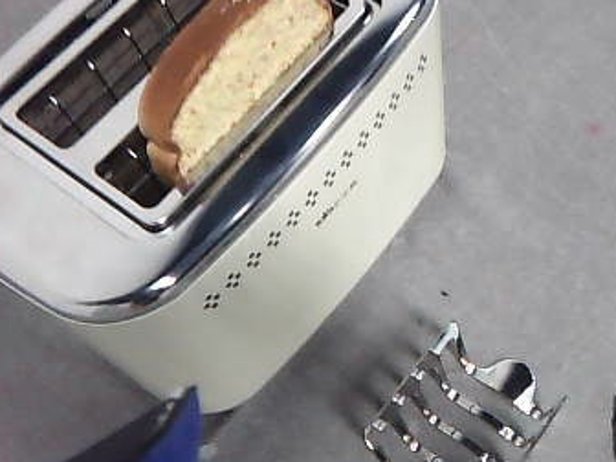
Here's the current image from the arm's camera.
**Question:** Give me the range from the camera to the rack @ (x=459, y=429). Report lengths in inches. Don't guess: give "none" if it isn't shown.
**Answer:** Around 18.8 inches.

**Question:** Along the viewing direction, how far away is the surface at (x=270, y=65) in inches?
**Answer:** Around 14.7 inches.

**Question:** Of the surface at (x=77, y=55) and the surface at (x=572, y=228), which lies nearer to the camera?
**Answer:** The surface at (x=77, y=55).

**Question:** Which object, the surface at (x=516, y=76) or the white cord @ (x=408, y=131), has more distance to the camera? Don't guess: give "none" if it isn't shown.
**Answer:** none

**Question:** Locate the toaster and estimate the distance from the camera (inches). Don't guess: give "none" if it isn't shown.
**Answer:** (x=303, y=219), 15.8 inches

